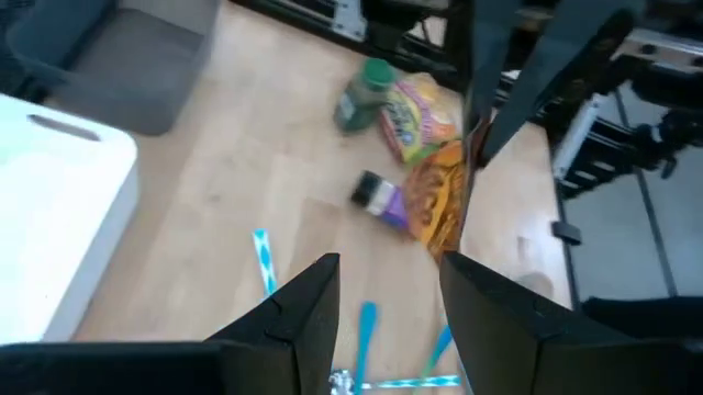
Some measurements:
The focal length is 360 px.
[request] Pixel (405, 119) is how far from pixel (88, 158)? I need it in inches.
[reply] 15.0 inches
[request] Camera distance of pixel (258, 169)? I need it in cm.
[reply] 43.5 centimeters
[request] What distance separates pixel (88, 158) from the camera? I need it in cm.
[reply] 35.5 centimeters
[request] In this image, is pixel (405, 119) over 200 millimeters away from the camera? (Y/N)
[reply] Y
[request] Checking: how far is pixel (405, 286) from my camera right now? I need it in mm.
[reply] 440 millimeters
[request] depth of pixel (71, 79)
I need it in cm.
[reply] 32.6 centimeters
